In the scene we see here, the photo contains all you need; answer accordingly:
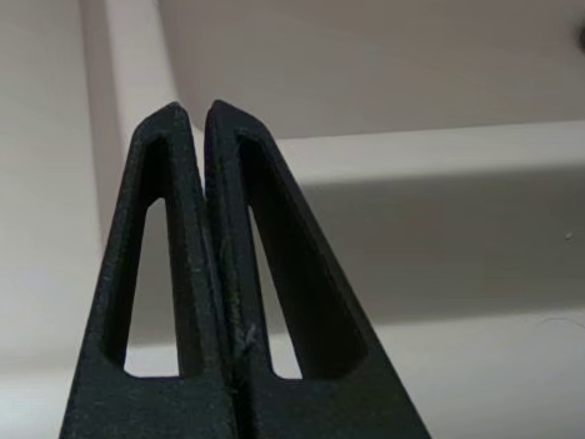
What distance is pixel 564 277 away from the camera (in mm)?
233

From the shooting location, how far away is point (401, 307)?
22.5cm

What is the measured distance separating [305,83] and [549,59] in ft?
0.52

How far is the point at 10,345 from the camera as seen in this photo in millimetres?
209

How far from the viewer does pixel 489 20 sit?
1.600 ft

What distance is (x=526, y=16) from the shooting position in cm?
49.9

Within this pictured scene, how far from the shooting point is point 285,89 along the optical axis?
1.216 ft

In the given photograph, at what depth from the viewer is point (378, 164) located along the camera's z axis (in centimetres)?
19.1

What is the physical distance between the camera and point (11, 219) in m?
0.24

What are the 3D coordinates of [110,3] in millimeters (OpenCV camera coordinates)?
(-51, -60, 218)

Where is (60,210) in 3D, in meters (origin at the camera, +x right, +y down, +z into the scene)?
(-0.073, -0.002, 0.247)

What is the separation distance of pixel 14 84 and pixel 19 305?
105 millimetres

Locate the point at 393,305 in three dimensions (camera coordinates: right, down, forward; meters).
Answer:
(0.025, 0.022, 0.223)

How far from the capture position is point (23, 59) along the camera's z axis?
298 millimetres

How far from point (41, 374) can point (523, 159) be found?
0.420 feet
